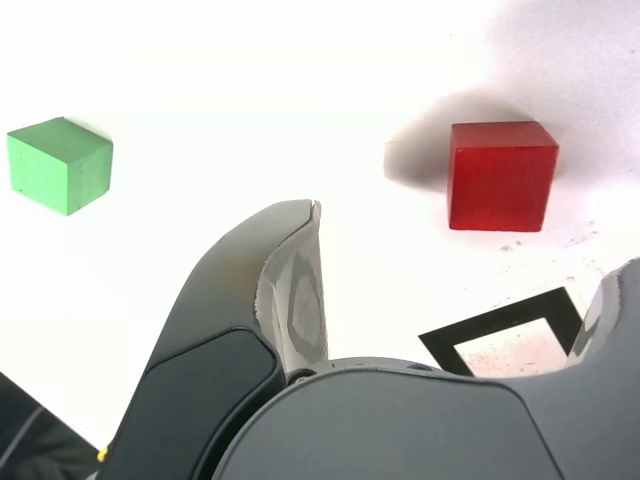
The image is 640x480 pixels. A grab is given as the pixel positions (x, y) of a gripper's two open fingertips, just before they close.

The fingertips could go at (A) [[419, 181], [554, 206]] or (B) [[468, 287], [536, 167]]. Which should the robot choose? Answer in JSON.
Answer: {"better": "A", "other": "finger_hits_object"}

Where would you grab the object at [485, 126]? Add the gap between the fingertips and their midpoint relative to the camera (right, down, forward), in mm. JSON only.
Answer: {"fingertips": [[426, 168], [560, 166]], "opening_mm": 63, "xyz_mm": [88, -37, 196]}

